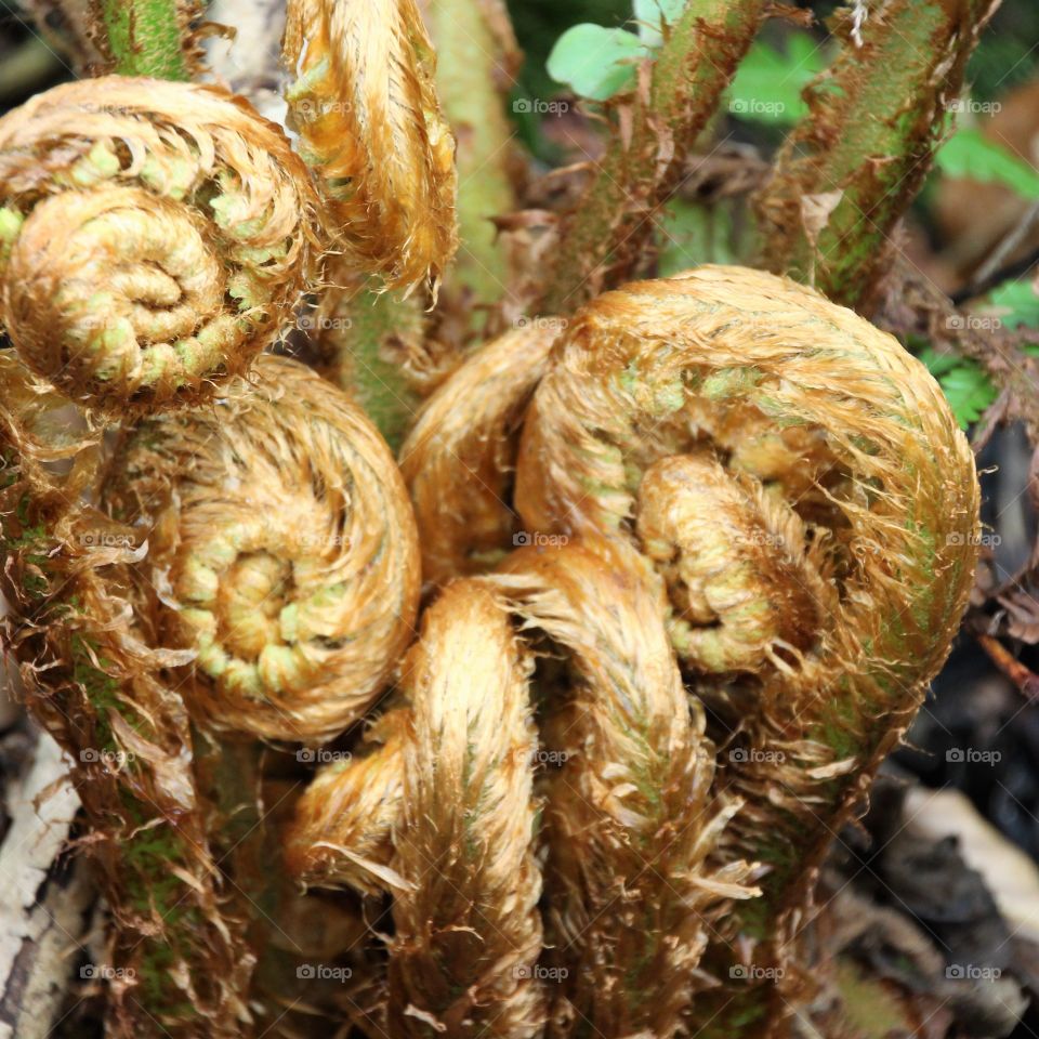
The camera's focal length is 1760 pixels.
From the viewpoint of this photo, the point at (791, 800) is 0.215m away.
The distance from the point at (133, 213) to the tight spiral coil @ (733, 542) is 0.078m.
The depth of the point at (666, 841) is 0.206m.
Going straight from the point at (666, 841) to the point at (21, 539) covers 0.081m.
